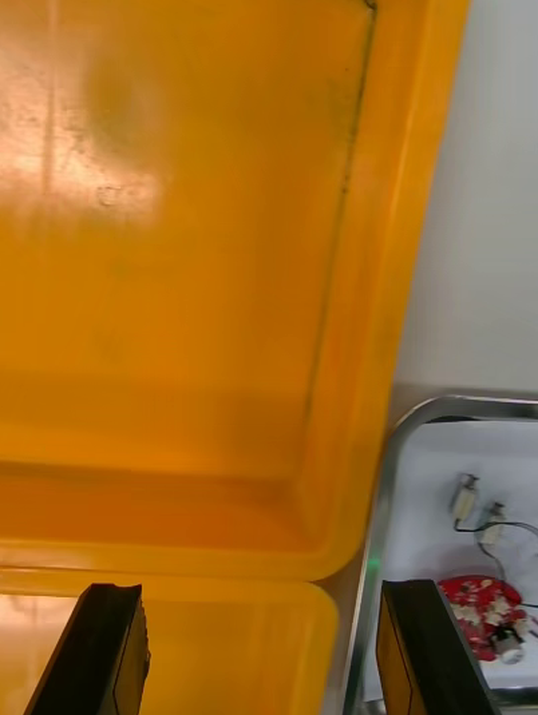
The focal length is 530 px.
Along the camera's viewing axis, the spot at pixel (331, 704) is 37.2 centimeters out.
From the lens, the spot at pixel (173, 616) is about 33.6 centimeters away.
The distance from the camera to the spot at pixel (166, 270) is 28.0 centimeters.
